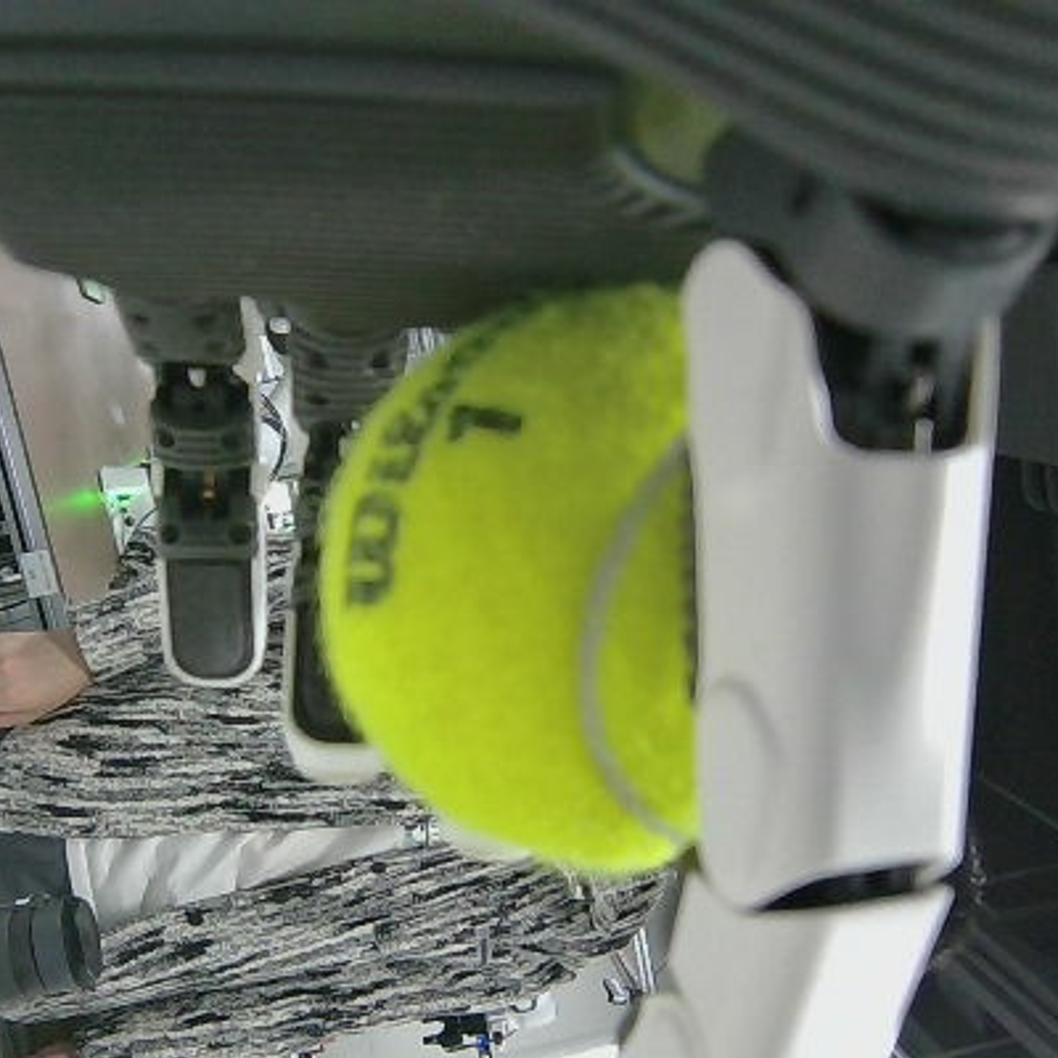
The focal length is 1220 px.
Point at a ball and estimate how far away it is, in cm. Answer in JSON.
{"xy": [506, 517], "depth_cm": 9.8}
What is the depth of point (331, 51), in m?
0.07
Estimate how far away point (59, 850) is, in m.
1.27
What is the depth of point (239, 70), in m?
0.07
